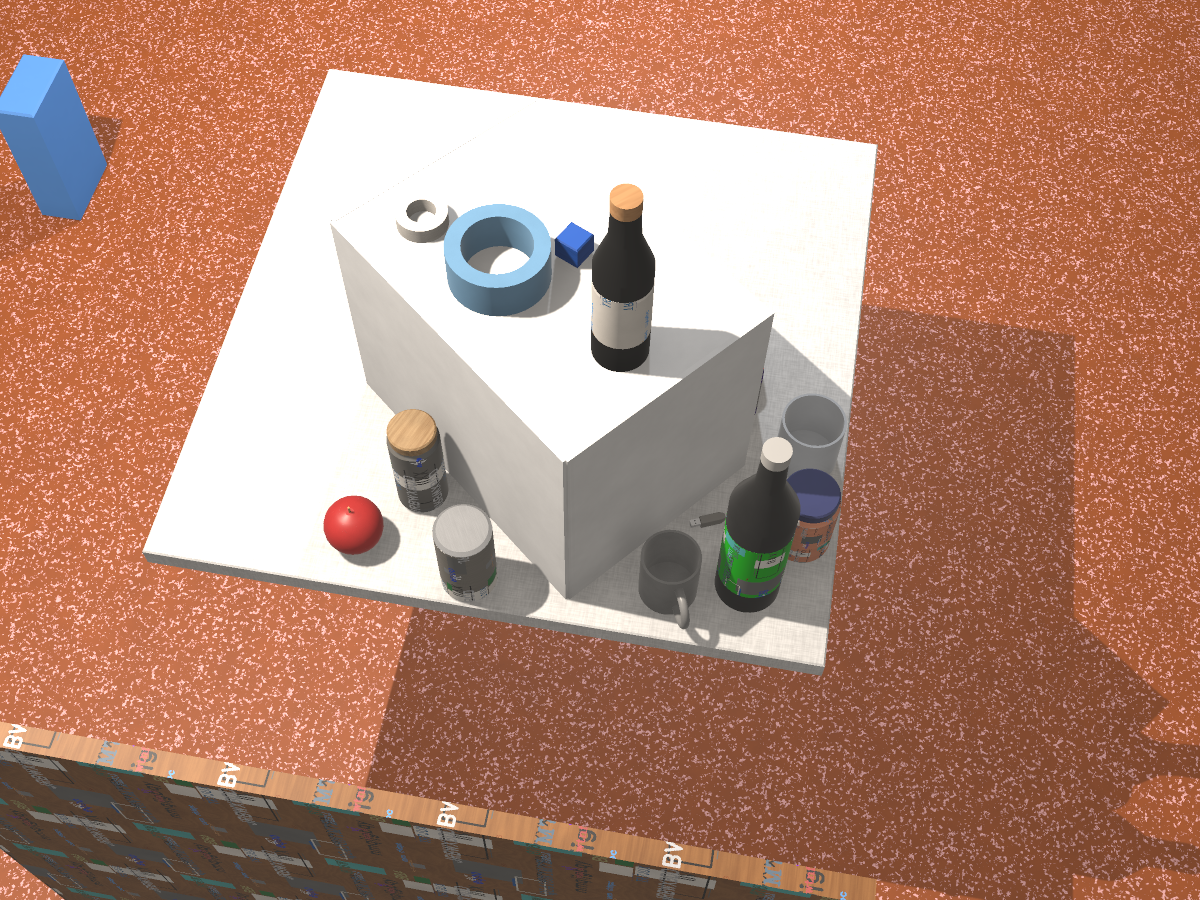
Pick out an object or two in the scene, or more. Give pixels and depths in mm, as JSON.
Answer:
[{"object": "mug", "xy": [670, 565], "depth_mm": 1664}]

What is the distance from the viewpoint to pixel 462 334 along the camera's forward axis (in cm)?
145.5

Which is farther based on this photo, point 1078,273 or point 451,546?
point 1078,273

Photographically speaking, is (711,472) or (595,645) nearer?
(711,472)

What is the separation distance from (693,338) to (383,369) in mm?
430

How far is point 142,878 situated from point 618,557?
0.618 meters

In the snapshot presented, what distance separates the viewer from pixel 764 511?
57.46 inches

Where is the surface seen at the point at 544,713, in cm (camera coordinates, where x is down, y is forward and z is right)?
(42.8, 230.1, -9.0)

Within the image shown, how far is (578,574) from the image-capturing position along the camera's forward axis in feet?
5.276

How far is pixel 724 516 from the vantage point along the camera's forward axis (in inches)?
66.57

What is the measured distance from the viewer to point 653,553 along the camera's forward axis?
1636mm

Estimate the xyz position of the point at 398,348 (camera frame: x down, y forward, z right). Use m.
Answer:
(-0.114, 1.597, -0.227)

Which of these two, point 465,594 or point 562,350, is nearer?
point 562,350

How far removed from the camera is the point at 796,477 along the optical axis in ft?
5.263

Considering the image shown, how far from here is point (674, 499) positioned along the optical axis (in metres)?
1.654

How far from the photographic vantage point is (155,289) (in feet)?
8.978

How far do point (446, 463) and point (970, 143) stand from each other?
67.04 inches

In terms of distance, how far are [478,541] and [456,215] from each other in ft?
1.165
